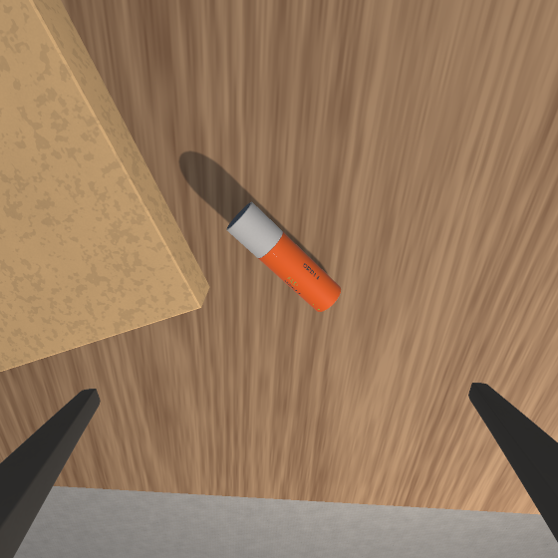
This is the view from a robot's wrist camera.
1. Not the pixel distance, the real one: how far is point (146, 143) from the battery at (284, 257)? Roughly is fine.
83 millimetres
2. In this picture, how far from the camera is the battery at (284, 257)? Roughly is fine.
168 millimetres
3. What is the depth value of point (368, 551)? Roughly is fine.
1947 millimetres
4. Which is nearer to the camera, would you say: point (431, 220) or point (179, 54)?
point (179, 54)
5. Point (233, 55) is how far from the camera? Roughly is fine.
146 millimetres
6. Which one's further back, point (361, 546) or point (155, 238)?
point (361, 546)
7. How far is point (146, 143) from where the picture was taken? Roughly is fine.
163 millimetres
